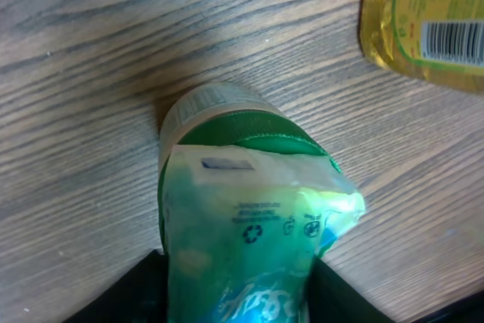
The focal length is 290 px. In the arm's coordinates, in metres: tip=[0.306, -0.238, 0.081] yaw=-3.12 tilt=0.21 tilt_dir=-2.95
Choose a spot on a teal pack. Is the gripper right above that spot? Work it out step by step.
Teal pack: at (261, 206)
Going straight down, the gripper lands at: (230, 265)
Offset right in the image ≈ 0.005 m
Offset up in the image ≈ 0.030 m
Image right, in the arm's axes = (cos(yaw), sin(yaw)) = (cos(-3.12), sin(-3.12)) = (-1.000, -0.022)
Image up, in the arm's axes = (-sin(yaw), cos(yaw)) = (0.022, -1.000)
Move = offset right · image right + offset up · image up = 0.005 · (-1.000, -0.022) + 0.030 · (0.022, -1.000) = (-0.004, -0.030) m
Goal = tip + move = (0.306, -0.238) + (-0.004, -0.030) = (0.302, -0.268) m
Distance to move = √((-0.004)² + (-0.030)²) = 0.030 m
Lined up (within 0.02 m)? 0.030 ≥ 0.02, so no
